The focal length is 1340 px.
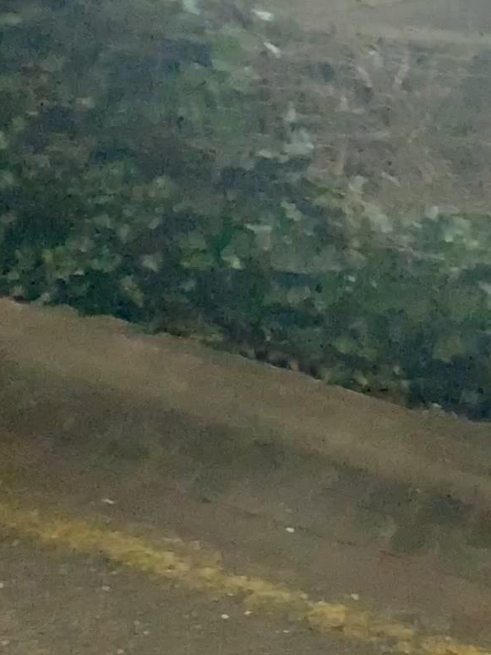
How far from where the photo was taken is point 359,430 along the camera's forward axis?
301cm

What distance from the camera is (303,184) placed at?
3.04m

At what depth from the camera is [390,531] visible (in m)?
2.72

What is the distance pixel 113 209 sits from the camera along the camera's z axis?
10.3ft

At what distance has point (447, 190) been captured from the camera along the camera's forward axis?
289 centimetres

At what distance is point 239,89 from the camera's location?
9.68ft

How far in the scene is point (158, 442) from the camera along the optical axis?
3001 mm

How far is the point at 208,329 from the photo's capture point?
325 cm
